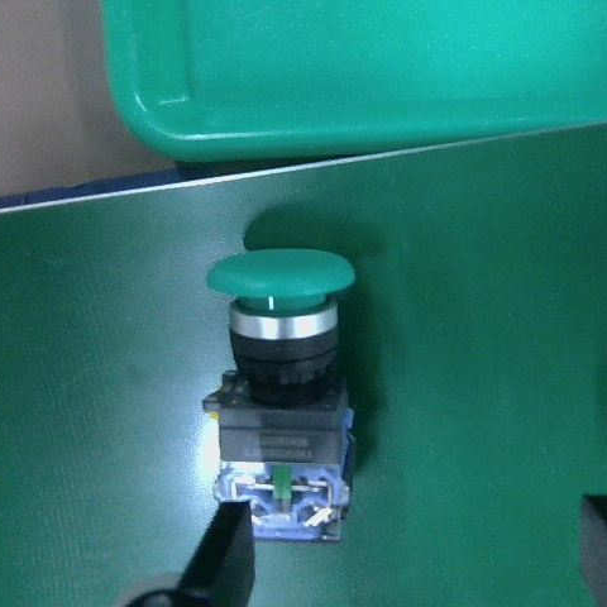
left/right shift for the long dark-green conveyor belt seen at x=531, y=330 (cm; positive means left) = -3.6
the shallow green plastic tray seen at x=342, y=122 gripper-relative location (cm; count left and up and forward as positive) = (2.2, 11.7, 6.5)
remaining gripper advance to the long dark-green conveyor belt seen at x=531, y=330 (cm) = 1.9
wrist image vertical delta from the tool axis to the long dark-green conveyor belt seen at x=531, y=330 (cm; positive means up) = 4.8
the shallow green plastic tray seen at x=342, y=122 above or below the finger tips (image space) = above
